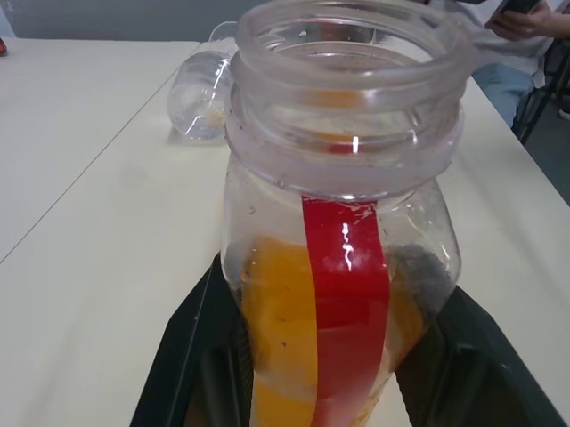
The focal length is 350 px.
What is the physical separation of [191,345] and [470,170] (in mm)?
290

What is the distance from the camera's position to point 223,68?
1.009 feet

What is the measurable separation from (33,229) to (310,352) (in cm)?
26.2

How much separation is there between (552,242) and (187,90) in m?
0.303

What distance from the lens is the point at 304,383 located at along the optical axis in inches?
2.68

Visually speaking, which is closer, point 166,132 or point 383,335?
point 383,335

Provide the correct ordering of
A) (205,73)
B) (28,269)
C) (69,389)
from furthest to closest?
(205,73) > (28,269) > (69,389)

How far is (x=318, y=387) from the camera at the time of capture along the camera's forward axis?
0.068 metres

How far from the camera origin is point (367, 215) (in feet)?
0.212

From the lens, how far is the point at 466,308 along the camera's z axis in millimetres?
67

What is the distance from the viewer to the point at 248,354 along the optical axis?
0.222ft

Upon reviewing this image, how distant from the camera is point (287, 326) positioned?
0.062 metres

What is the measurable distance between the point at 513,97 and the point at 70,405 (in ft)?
3.754

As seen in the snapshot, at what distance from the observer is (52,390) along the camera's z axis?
6.59 inches

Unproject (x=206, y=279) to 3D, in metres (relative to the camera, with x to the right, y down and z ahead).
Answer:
(-0.016, 0.013, 0.072)

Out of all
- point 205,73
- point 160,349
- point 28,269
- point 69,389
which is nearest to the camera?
point 160,349

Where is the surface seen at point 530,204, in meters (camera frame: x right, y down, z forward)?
(0.188, -0.009, 0.268)

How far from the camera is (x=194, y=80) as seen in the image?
0.303 m

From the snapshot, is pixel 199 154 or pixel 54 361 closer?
pixel 54 361

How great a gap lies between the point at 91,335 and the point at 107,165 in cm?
17.0

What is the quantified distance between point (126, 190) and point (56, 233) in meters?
0.059

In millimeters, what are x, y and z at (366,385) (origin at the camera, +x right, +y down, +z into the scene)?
(16, 34, 69)

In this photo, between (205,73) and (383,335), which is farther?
(205,73)
